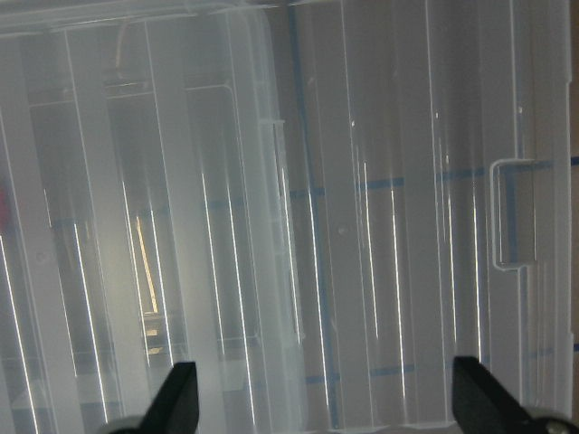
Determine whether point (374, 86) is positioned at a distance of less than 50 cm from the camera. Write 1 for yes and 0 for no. 1
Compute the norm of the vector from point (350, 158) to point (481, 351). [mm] Around 202 mm.
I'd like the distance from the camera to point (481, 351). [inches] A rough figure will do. Somewhere near 14 in.
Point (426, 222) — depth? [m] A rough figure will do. I'd estimate 0.35 m.
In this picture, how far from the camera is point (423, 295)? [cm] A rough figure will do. Around 36 cm.
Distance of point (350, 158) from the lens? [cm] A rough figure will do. I'd say 34 cm.
